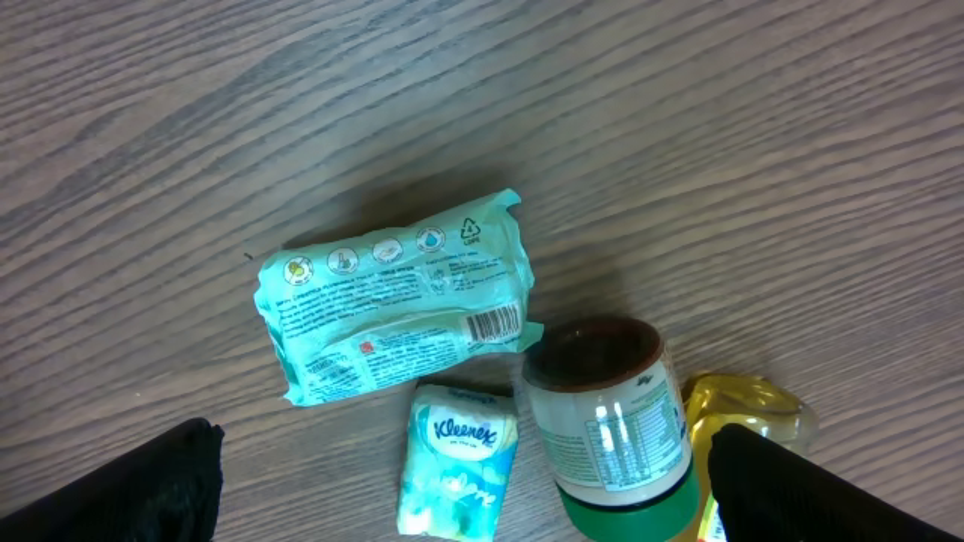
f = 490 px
[request] Tell me how far into the scene the green-lidded jar sits, measured from the camera. [cm] Tell me briefly.
[reply] Somewhere near 19.5 cm.
[request] Find the left/right offset of the Kleenex pack at 460,458 relative to the tips of the gripper. [cm] Tell me briefly.
[reply] Estimate: 0.9 cm left.
[request] In the gripper's camera frame: up or down to point at the Kleenex pack at 460,458? Answer in a sentence.
[reply] Nudge it down.
[request] Say whether the teal pack at 395,315 is less than 10 cm from the pincer tips.
[reply] No.
[request] Give the lateral move that would center the gripper on the green-lidded jar. [cm] Tell me briefly.
[reply] Just about 5.1 cm right.
[request] Compute the depth of the Kleenex pack at 460,458 in camera coordinates. [cm] Answer in a sentence.
[reply] It's about 23.4 cm away.
